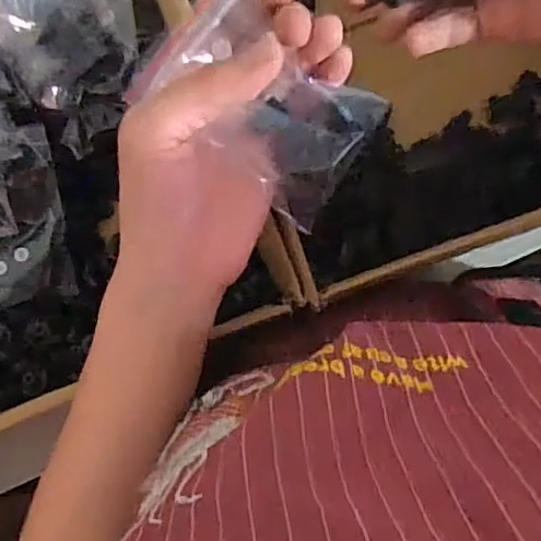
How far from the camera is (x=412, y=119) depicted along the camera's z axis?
47.4 centimetres

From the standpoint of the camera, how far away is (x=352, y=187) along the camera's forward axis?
451 millimetres

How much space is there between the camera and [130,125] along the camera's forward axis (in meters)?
0.264

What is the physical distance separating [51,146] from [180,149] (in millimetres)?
193

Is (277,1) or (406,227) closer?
(277,1)

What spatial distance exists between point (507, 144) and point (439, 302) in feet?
0.503

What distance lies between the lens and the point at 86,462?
0.309m

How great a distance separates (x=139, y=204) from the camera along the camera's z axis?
0.900ft

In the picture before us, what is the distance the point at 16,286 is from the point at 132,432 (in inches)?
6.77

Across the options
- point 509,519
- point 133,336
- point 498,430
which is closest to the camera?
point 509,519

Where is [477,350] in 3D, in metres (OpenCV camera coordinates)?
(0.086, 0.034, 0.280)

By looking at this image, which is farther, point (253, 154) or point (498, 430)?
point (253, 154)

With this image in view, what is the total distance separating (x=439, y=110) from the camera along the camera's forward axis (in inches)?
18.70

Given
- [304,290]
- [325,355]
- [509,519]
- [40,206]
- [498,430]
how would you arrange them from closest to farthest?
[509,519] < [498,430] < [325,355] < [304,290] < [40,206]

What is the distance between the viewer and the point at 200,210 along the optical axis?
280mm

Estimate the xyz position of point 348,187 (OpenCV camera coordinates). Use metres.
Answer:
(0.052, -0.057, 0.452)

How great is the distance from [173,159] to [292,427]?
0.121 m

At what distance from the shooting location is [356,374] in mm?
260

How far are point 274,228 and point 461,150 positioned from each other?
0.602 ft

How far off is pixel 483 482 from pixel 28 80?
14.26 inches

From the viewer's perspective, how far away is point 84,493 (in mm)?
309

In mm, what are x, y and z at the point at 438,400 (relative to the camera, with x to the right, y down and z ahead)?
(65, 52, 258)

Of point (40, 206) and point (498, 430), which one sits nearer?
point (498, 430)
